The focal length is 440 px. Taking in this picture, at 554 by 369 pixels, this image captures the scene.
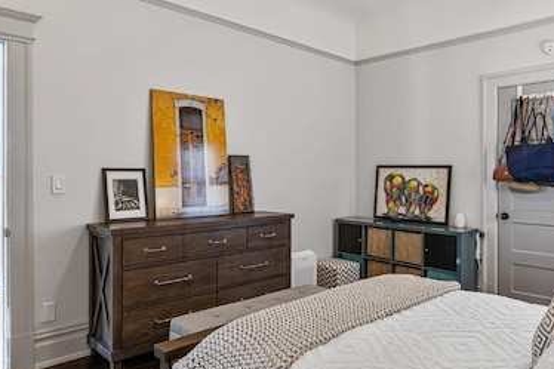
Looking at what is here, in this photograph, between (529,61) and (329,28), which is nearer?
(529,61)

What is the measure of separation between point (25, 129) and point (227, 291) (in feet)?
5.70

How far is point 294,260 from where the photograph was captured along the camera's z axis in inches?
168

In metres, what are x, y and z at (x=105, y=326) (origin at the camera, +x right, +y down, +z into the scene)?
(-1.11, 0.93, 3.04)

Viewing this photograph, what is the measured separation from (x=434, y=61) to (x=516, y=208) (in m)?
1.68

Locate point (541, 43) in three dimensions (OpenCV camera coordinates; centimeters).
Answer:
(234, -124, 367)

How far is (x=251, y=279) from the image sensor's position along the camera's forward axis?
3.53m

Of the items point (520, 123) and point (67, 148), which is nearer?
point (67, 148)

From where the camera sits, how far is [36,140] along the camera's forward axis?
301 cm

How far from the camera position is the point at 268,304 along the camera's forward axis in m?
2.81

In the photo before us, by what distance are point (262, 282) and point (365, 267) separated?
58.6 inches

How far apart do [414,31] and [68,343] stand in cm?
417

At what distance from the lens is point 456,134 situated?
4246 millimetres

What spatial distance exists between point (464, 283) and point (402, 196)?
3.65ft

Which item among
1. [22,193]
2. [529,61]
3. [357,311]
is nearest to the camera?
[357,311]

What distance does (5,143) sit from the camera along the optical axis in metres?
2.91

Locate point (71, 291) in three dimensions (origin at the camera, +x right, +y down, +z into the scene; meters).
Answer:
(-1.39, 0.73, 3.19)

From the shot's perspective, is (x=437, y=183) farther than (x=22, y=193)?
Yes

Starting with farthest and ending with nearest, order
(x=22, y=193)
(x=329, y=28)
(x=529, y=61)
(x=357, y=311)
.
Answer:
(x=329, y=28), (x=529, y=61), (x=22, y=193), (x=357, y=311)

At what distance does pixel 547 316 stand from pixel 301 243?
330cm

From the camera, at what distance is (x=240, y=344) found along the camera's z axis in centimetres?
174

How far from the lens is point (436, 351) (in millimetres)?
1573

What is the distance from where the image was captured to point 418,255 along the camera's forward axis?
4.18 metres
